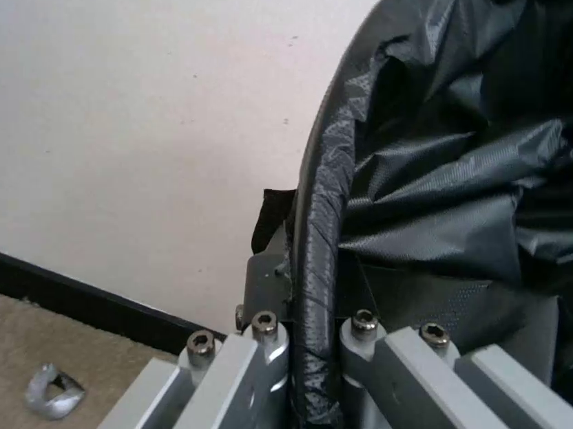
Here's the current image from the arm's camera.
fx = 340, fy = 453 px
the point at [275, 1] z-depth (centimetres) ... 34.9
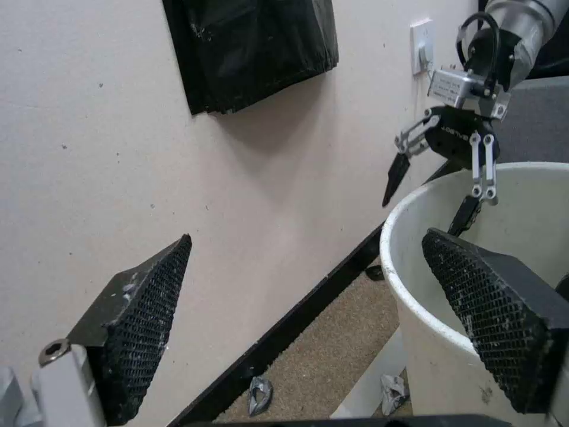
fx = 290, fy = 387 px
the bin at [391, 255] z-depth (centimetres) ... 28.2
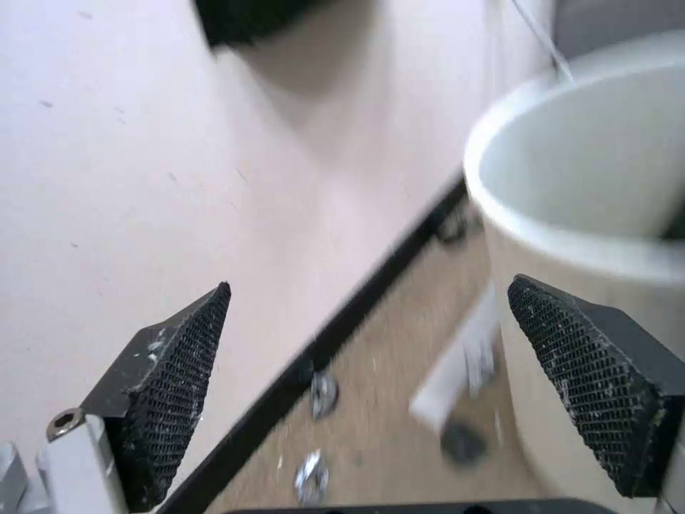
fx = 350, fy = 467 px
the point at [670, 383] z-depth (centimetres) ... 7.1
